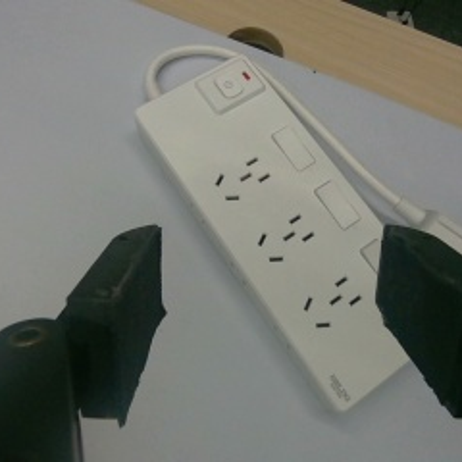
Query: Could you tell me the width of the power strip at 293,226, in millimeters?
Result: Approx. 87 mm
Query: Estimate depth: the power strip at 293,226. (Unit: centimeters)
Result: Approx. 24.2 cm
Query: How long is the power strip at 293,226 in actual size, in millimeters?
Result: Approx. 209 mm
